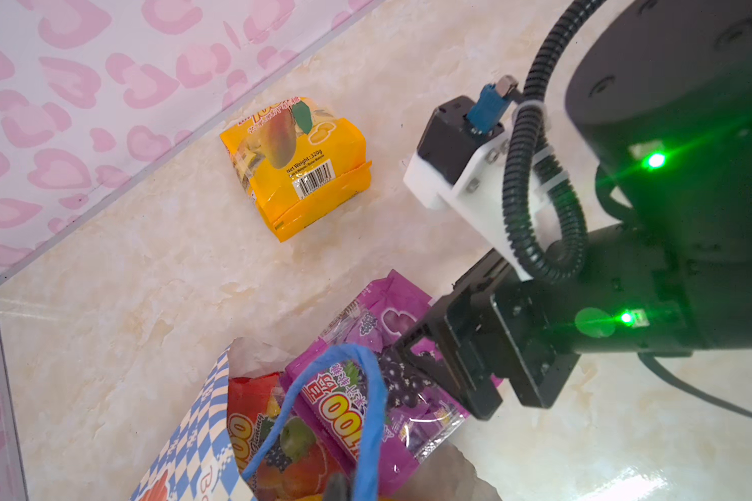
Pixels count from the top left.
the yellow packet located at (295, 150) - width: 13 cm
deeper of the yellow packet located at (295, 150) and the purple pouch located at (423, 415): the yellow packet
the purple pouch located at (423, 415) → the yellow packet located at (295, 150) length: 28 cm
